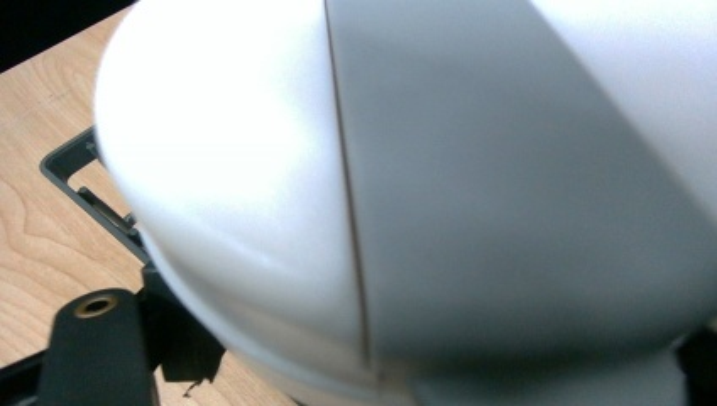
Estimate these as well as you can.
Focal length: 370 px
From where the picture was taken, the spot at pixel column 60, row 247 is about 9 in away.
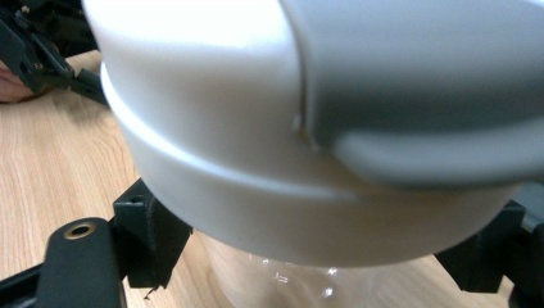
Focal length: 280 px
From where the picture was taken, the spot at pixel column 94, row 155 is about 9 in away.
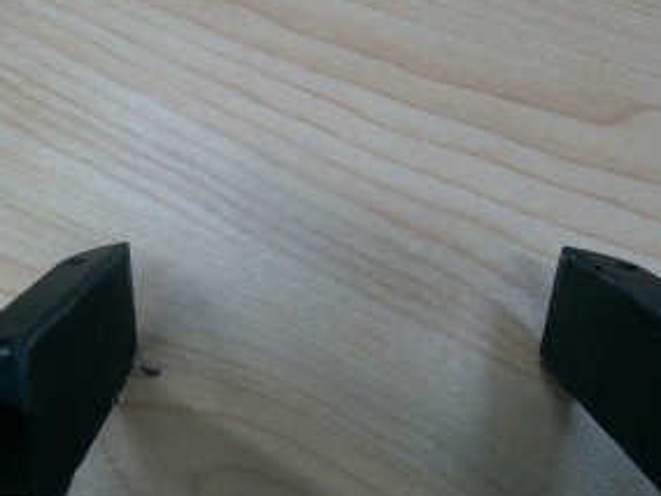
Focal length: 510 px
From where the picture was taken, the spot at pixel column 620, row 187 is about 5 in away.
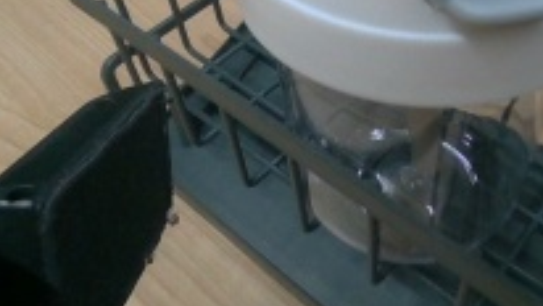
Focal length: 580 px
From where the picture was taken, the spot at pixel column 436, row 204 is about 6 in away.
